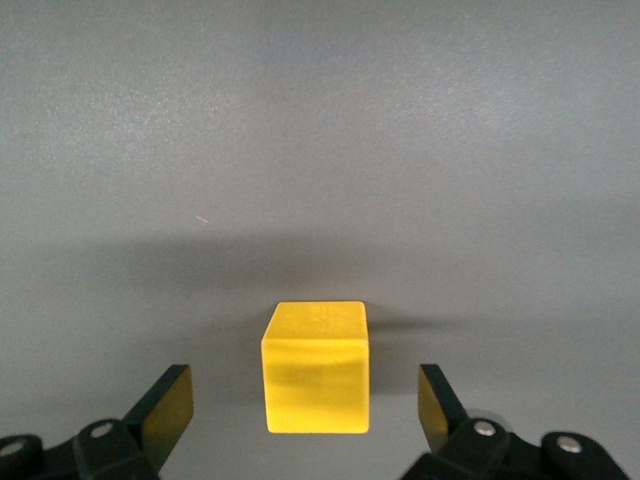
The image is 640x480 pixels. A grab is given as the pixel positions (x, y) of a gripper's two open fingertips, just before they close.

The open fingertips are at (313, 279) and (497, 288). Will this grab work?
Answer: No

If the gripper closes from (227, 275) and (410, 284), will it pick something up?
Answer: No

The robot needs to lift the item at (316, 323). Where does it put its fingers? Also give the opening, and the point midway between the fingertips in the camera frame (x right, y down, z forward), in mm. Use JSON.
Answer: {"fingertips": [[252, 355], [386, 355]], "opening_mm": 68, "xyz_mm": [-2, 58, 196]}

